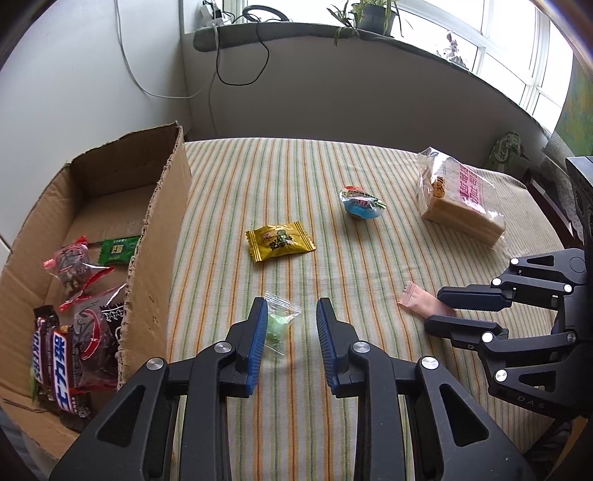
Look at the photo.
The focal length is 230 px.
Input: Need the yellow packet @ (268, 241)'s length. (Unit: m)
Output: 0.045m
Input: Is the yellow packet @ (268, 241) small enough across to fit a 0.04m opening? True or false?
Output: true
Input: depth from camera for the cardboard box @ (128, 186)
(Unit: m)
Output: 0.199m
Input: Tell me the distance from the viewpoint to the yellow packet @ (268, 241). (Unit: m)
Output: 0.159m
